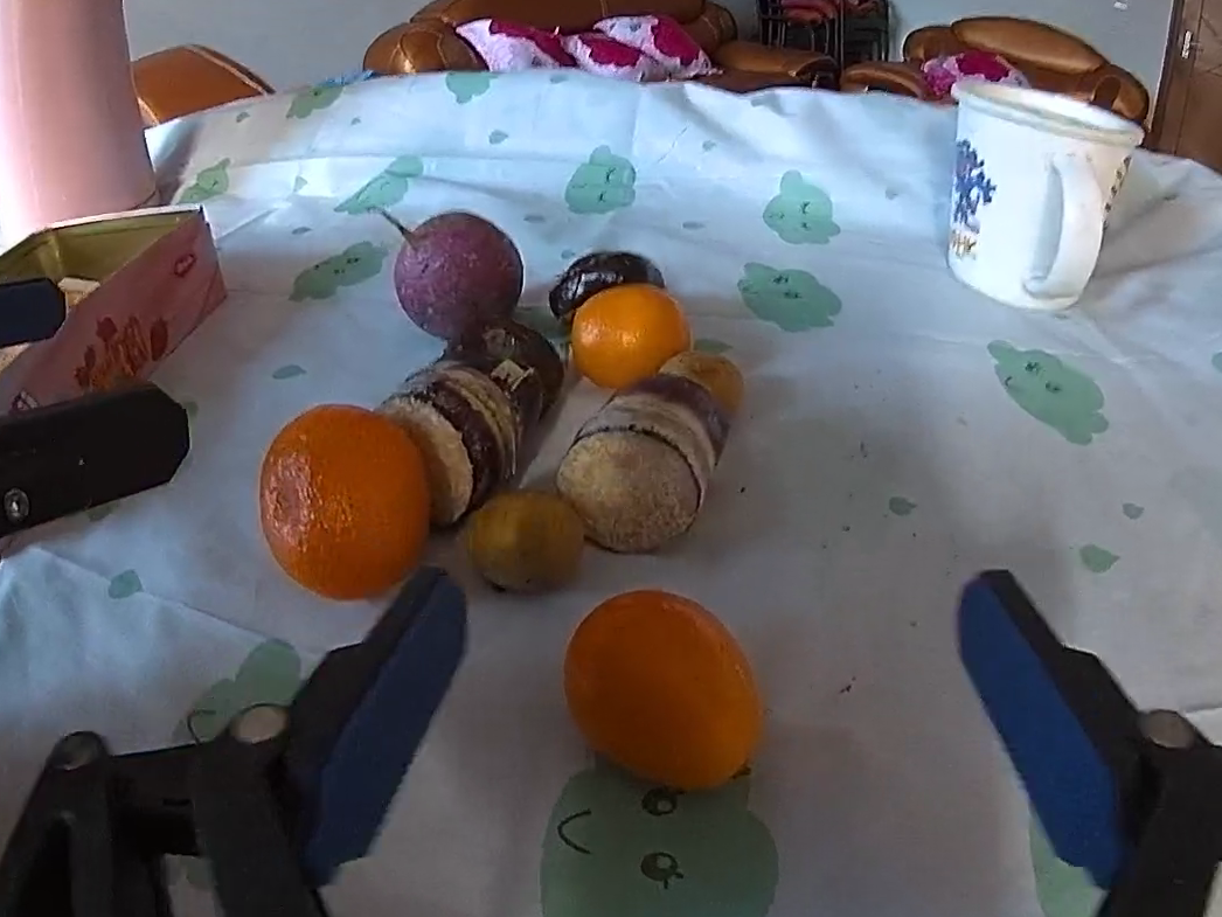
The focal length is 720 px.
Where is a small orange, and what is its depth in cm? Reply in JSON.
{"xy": [339, 481], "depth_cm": 14.7}
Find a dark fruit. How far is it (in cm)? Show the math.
Location: (598, 270)
Edges: (548, 298), (651, 262)
Size in pixels = √((651 − 548)² + (298 − 262)²) = 109 px
Actual size ≈ 4.2 cm
Distance from the camera = focal length × actual size / size in pixels = 720 × 4.2 / 109 = 27.7 cm
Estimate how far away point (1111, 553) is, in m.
0.186
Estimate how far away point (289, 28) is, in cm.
210.0
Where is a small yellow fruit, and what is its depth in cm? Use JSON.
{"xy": [527, 534], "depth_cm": 16.0}
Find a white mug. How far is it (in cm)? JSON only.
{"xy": [1040, 165], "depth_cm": 28.4}
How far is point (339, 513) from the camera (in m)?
0.145
